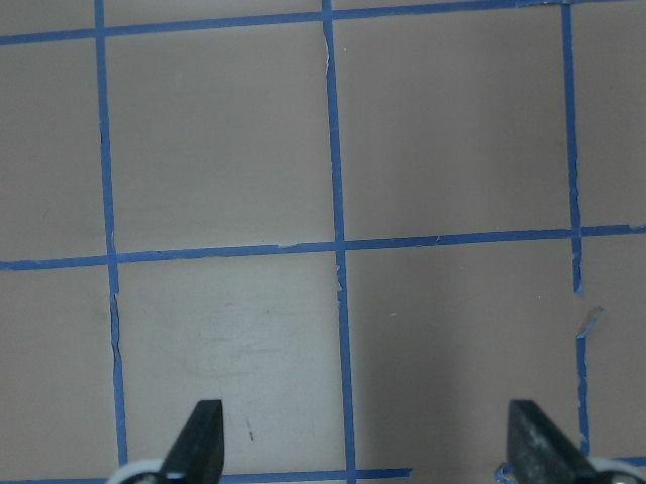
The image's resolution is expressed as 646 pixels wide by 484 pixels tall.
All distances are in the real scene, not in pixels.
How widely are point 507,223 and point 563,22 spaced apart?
0.214 metres

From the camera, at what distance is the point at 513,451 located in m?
0.141

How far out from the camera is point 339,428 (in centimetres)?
48.9

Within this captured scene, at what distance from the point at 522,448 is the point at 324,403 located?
0.375m

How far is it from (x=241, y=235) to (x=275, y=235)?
0.115 ft

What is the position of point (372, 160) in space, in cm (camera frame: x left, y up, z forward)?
(-4.9, 8.6, 48.6)

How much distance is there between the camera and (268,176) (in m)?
0.489

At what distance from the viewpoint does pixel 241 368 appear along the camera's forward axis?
0.491 m

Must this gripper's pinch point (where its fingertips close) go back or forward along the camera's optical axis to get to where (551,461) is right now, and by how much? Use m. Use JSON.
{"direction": "back", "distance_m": 0.044}

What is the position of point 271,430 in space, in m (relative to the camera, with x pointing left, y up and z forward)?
(0.057, -0.195, 0.491)

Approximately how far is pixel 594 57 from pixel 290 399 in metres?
0.472

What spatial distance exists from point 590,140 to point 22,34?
605 millimetres

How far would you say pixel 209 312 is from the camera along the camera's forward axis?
1.612 feet

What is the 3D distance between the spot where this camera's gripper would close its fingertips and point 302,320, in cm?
33.1

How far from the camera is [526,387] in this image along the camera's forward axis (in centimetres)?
48.3

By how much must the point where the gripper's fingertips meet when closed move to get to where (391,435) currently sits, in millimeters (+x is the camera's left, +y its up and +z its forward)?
(-56, -142, 327)

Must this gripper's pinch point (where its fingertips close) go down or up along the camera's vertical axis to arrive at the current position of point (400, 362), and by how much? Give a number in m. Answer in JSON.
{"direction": "down", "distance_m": 0.066}

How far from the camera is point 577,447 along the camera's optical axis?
48.2 centimetres

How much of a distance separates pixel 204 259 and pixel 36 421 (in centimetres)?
25.1

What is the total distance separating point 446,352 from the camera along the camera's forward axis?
48.5cm

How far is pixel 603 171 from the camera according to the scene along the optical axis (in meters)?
0.479

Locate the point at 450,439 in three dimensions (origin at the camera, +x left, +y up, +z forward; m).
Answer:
(-0.130, -0.203, 0.486)
